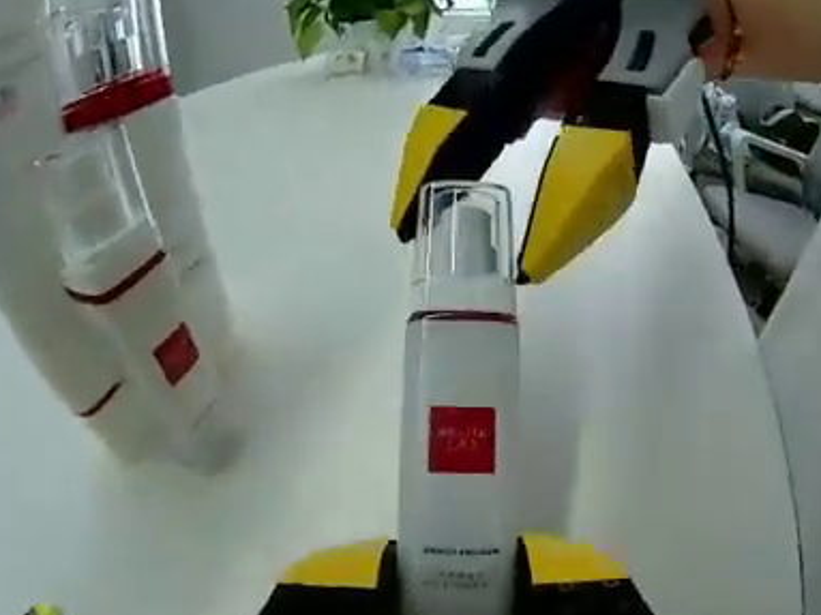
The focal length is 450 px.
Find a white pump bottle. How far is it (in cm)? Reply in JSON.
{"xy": [459, 412], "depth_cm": 10.6}
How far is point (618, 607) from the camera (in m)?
0.067
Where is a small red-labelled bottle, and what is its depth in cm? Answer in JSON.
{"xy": [172, 365], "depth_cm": 11.7}
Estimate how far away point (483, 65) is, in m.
0.146
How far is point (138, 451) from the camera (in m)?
0.147
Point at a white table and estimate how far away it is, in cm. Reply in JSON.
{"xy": [316, 262], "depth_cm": 25.4}
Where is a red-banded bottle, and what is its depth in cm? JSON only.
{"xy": [127, 101], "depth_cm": 10.7}
